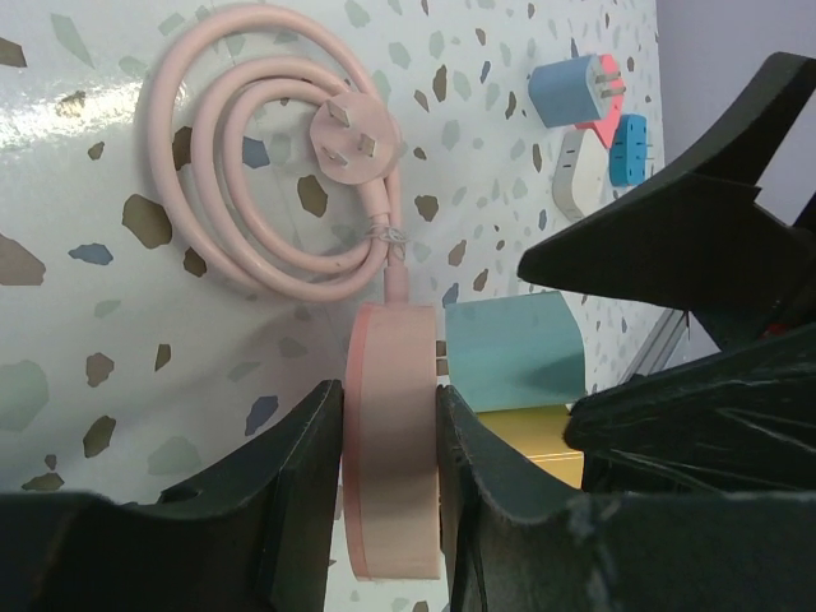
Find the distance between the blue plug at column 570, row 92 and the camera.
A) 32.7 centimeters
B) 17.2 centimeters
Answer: A) 32.7 centimeters
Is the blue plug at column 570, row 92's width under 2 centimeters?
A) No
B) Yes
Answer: A) No
